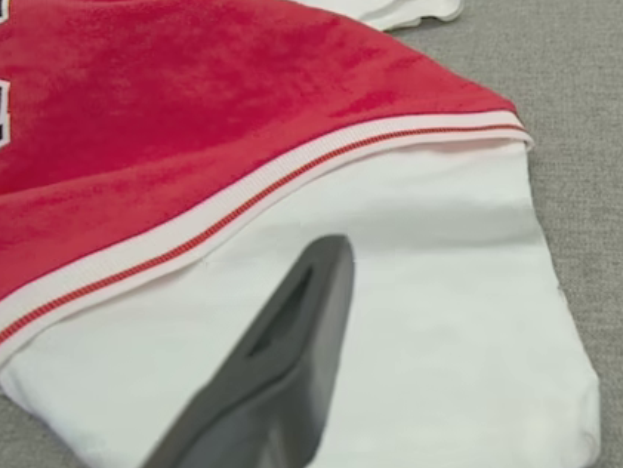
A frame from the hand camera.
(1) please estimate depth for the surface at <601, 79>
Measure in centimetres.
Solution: Around 24.9 cm.
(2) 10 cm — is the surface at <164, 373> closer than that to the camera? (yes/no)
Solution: No.
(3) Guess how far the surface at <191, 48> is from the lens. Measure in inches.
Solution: Around 9.4 in.
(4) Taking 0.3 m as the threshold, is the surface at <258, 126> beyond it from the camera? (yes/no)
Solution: No.
